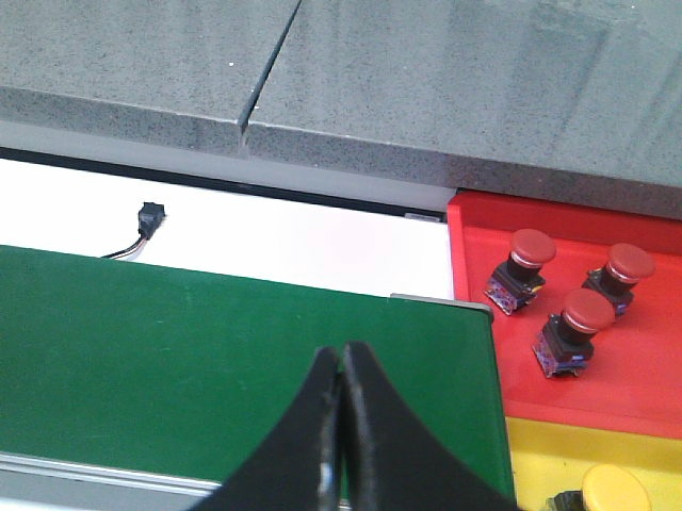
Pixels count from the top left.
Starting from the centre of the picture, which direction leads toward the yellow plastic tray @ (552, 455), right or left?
right

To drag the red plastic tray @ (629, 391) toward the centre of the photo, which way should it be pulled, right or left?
left

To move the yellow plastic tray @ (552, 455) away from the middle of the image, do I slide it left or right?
right

